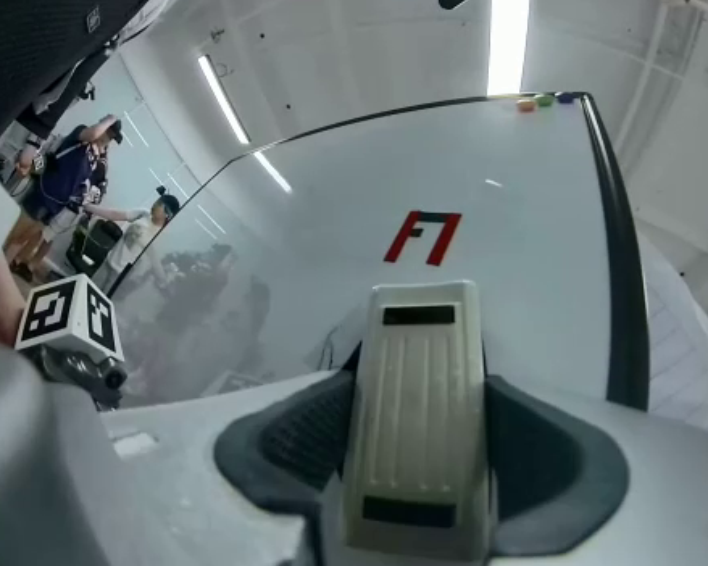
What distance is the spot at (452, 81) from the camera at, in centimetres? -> approx. 139.6 centimetres
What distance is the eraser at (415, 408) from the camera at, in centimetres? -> approx. 8.9 centimetres
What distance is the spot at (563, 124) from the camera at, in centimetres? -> approx. 17.5 centimetres
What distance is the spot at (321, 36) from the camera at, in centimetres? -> approx. 158.0 centimetres
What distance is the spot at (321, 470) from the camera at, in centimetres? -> approx. 7.9 centimetres
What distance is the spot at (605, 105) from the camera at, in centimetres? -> approx. 86.8 centimetres
